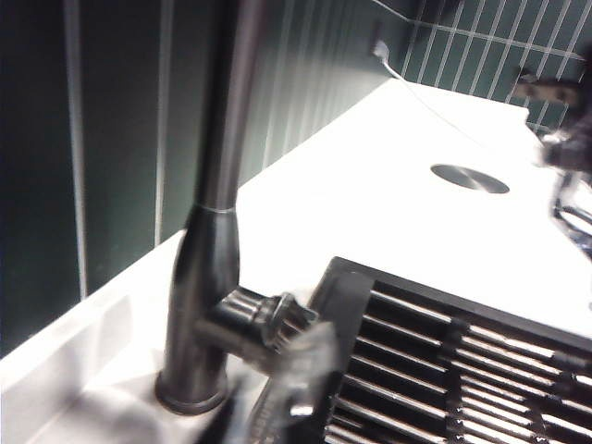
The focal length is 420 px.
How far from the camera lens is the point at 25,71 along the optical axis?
0.181 m

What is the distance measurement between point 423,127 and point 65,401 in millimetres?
1205

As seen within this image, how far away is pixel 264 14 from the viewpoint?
0.630 ft

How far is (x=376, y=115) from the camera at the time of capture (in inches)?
49.01

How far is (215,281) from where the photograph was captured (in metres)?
0.237

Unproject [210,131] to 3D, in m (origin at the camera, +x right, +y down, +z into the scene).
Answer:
(-0.046, -0.044, 0.205)

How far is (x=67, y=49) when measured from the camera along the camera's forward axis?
19.9 cm

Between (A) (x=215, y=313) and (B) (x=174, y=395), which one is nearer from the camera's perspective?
(A) (x=215, y=313)

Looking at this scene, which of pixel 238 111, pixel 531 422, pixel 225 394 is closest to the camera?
pixel 238 111

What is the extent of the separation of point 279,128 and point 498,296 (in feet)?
1.107

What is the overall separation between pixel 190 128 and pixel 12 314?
7.04 inches

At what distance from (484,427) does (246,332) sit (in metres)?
0.291

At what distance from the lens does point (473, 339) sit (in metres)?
0.433

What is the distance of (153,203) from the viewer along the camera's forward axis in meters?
0.314

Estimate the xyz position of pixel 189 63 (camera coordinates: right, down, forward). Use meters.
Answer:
(-0.083, -0.115, 0.305)

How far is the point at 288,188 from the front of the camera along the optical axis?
62.6 cm

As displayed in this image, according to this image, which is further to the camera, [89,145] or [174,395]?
[174,395]
